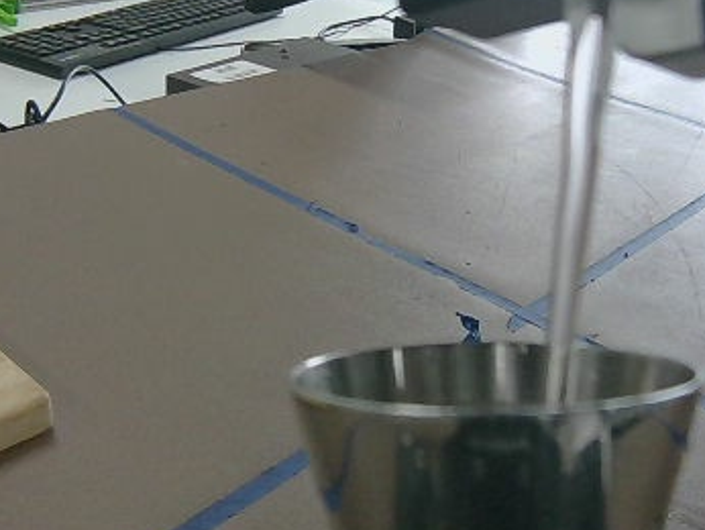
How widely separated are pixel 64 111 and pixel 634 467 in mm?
1004

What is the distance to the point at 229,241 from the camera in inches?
22.76

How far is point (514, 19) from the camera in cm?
15.4

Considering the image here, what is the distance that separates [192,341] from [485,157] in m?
0.331

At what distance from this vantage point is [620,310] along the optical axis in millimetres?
539

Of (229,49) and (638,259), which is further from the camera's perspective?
(229,49)

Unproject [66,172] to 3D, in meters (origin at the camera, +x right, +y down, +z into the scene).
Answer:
(-0.192, -0.063, 0.647)

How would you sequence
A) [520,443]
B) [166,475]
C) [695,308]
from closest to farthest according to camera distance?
[520,443]
[166,475]
[695,308]

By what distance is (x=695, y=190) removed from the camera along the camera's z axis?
0.705 meters

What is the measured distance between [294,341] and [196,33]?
0.884 m

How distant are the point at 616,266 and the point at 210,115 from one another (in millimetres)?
348

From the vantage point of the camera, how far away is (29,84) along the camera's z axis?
107.9cm

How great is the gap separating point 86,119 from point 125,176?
10.8cm

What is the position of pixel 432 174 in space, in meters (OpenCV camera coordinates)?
(0.059, -0.067, 0.694)

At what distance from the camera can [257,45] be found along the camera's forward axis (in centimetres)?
110.1

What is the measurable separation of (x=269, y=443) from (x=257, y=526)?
1.96 inches

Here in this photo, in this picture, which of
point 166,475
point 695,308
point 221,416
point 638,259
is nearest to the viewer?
point 166,475

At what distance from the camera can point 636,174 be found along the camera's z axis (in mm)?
725

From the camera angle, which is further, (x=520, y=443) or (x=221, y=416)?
(x=221, y=416)

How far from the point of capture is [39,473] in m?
0.395

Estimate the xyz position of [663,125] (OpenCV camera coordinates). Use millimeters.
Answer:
(279, -125, 831)

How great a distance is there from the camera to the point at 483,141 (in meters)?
0.760

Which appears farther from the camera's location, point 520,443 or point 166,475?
point 166,475
